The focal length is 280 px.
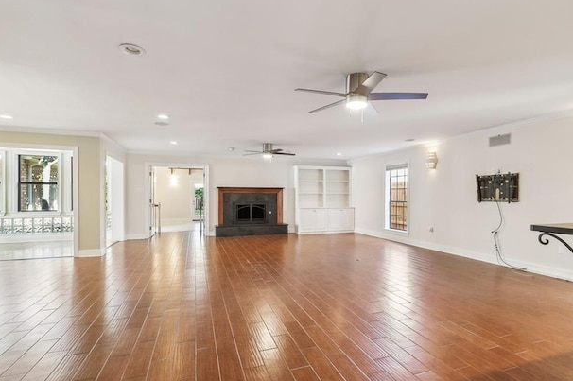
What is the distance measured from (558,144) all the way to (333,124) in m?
3.39

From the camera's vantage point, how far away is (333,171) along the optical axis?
9.74 m

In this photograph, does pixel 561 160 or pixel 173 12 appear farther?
pixel 561 160

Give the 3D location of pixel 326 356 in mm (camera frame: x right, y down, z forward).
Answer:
(311, 1281, 2162)

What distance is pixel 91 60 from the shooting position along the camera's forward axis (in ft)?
8.29

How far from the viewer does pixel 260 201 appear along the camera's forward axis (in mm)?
9141

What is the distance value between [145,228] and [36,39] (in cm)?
671

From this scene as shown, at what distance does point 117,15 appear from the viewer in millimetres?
1880

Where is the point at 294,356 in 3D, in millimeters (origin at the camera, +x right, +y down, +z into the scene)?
(63, 1284, 2172)

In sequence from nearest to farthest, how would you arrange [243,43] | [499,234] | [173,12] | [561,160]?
[173,12] < [243,43] < [561,160] < [499,234]

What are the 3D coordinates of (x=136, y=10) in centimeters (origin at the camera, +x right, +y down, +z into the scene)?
(-96, -116, 183)

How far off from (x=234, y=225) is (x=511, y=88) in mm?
7373

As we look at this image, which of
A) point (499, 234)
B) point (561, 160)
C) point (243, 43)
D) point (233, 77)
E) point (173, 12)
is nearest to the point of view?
point (173, 12)

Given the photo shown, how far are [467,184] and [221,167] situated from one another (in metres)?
6.67

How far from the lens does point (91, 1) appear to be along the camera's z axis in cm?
173

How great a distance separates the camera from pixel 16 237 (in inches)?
301

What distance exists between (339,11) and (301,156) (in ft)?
24.0

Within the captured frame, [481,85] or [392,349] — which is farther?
[481,85]

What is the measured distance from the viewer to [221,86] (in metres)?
3.14

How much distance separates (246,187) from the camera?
9.06 m

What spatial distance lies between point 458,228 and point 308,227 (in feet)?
14.4

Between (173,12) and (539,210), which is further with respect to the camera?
(539,210)

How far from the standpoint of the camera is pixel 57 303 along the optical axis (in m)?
3.29
